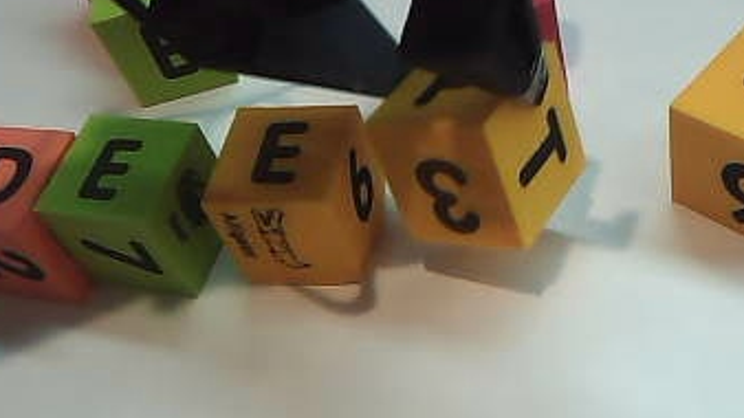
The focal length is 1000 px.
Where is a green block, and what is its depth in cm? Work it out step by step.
Pixel: (122, 203)
Endpoints: (119, 283), (144, 119)
Apparent span = √((144 − 119)² + (283 − 119)²) = 166 px
Physical span ≈ 6.7 cm
Distance from the camera = focal length × physical span / apparent span = 1000 × 6.7 / 166 = 40.4 cm
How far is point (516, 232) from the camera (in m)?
0.339
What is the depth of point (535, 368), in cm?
35.9
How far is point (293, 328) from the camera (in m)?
0.392
